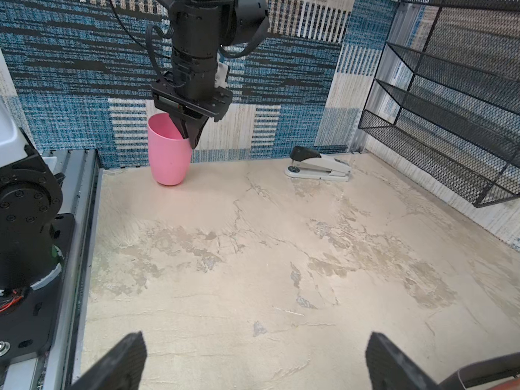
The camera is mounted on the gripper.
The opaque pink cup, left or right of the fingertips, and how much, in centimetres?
left 15.0 cm
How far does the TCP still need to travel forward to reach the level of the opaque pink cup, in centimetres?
35.9 cm
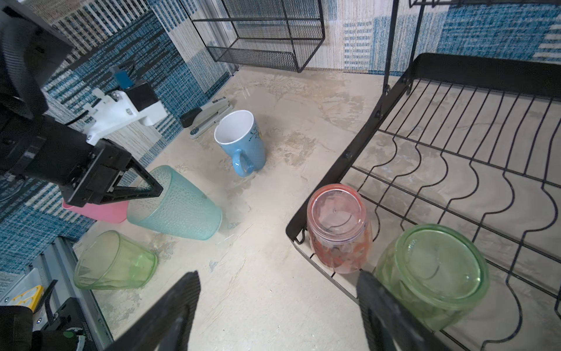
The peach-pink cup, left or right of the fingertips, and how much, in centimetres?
right 6.2 cm
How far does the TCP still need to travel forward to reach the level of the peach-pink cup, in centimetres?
10.4 cm
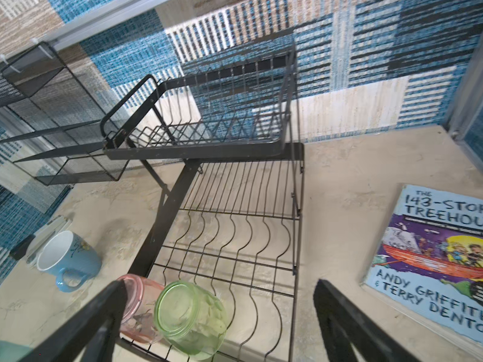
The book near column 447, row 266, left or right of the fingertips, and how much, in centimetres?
right 30.2 cm
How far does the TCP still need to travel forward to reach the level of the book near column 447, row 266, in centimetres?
13.3 cm
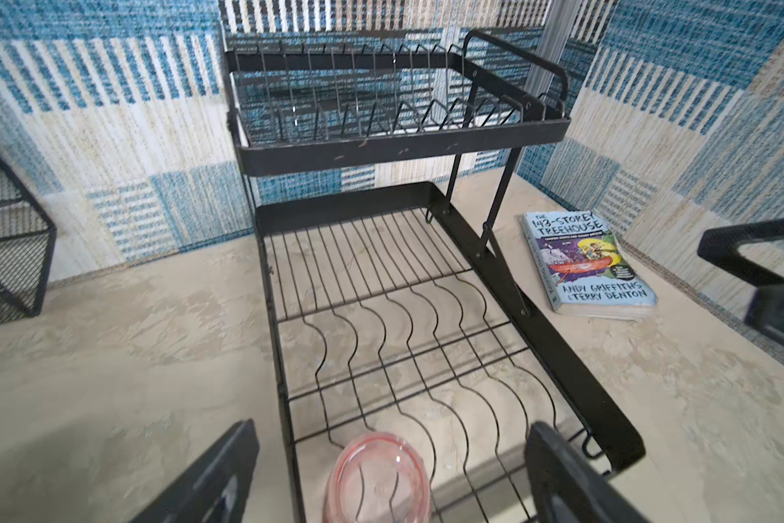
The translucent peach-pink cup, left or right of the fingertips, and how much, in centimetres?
left 1.0 cm
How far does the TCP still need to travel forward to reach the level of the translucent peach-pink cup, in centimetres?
4.7 cm
